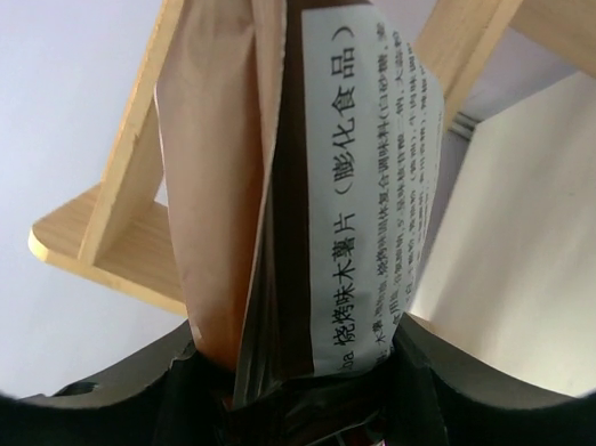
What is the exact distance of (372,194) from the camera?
0.265 ft

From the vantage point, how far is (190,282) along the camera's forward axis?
9.1 centimetres

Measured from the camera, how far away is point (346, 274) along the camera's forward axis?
8.4cm

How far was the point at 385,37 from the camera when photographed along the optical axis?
0.07m

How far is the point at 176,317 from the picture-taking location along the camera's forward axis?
67.8 centimetres

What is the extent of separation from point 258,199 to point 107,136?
2.242ft

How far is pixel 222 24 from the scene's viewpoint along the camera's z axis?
72 mm

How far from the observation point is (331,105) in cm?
7.3

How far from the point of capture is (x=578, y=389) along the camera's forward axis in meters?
0.36

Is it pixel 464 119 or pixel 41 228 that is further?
pixel 464 119

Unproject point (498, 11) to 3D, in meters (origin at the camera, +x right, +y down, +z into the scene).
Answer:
(0.145, -0.153, 0.327)

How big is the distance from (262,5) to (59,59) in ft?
2.40

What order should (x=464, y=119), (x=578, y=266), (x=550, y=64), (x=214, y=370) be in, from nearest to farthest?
1. (x=214, y=370)
2. (x=578, y=266)
3. (x=550, y=64)
4. (x=464, y=119)

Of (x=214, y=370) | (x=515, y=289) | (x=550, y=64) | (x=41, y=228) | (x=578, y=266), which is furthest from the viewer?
(x=550, y=64)

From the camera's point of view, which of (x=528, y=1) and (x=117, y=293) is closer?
(x=528, y=1)

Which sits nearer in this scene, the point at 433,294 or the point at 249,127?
the point at 249,127

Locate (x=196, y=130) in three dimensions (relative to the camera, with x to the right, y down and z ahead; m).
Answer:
(-0.017, -0.016, 0.078)

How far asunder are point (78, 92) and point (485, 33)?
0.59 meters

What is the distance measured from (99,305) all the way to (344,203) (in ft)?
2.20

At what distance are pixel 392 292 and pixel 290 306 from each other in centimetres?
2.2

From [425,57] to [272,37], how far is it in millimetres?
421

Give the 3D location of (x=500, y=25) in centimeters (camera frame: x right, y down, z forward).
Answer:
(14.8, -14.4, 33.0)

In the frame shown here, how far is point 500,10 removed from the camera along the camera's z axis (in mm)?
327
